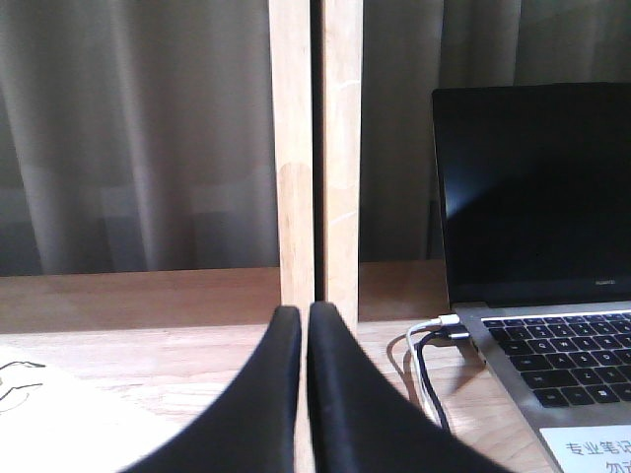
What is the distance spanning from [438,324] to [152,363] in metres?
0.254

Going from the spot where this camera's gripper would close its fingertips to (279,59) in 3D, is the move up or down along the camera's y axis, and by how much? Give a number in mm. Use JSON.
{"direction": "up", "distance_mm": 100}

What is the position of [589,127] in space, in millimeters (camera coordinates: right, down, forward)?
(284, -89, 493)

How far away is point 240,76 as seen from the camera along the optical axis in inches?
23.24

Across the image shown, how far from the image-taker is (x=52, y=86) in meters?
0.576

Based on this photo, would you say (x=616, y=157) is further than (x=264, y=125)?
No

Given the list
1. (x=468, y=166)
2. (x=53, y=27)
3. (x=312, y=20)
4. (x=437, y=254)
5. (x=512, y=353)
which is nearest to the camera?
(x=312, y=20)

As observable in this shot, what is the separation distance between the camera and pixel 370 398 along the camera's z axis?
7.7 centimetres

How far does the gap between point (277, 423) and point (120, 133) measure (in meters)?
0.590

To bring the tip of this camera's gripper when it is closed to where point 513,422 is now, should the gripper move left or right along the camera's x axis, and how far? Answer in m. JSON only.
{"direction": "right", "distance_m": 0.145}

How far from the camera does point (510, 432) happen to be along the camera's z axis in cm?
33.7

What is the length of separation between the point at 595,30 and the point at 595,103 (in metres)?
0.152

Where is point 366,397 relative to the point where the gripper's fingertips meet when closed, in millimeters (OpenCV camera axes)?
(9, -1, -43)

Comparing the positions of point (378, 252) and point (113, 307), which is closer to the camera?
point (113, 307)

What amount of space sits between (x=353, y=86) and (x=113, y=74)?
17.34 inches

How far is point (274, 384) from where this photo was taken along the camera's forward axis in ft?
0.265

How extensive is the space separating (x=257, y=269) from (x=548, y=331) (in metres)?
0.321

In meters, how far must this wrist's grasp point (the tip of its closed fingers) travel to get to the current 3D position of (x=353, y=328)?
0.165

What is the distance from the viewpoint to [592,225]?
0.483 m

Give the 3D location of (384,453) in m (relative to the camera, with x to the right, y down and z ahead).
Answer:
(0.010, 0.030, 0.062)

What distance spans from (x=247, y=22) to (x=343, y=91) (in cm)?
39.0

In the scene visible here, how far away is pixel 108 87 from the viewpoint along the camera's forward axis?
1.907 ft

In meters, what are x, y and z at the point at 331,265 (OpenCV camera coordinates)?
(0.014, 0.027, 0.265)

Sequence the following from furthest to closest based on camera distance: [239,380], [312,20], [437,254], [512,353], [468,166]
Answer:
[437,254], [468,166], [512,353], [312,20], [239,380]

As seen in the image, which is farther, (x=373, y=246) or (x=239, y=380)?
(x=373, y=246)

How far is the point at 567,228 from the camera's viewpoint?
48.1 cm

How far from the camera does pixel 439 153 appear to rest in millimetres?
484
